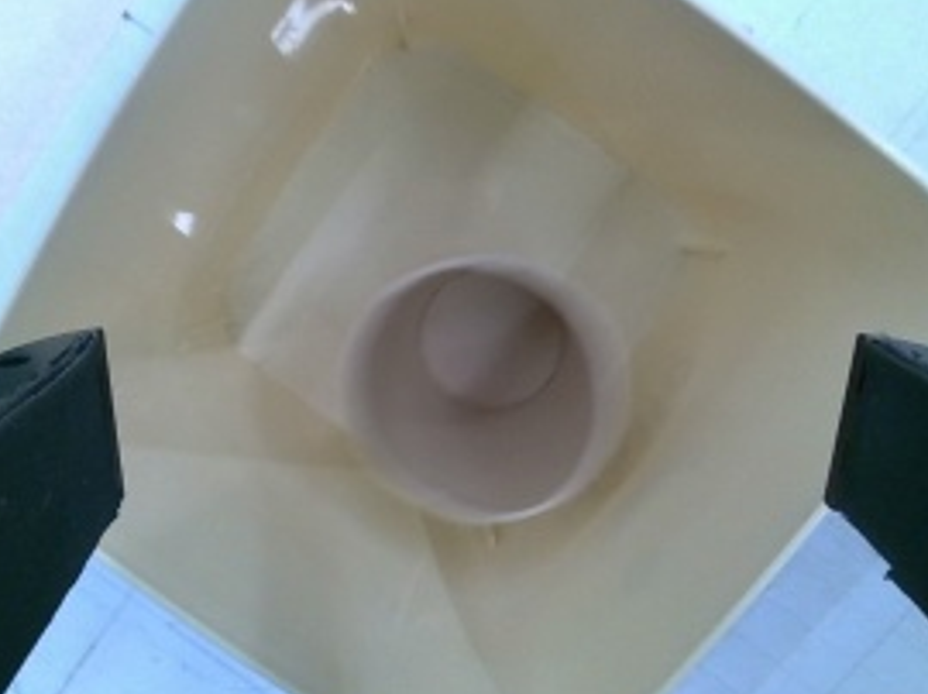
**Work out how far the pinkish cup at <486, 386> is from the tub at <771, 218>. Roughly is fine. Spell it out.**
twelve centimetres

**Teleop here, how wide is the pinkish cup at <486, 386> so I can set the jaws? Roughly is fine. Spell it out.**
eleven centimetres

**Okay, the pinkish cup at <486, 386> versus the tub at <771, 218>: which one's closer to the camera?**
the tub

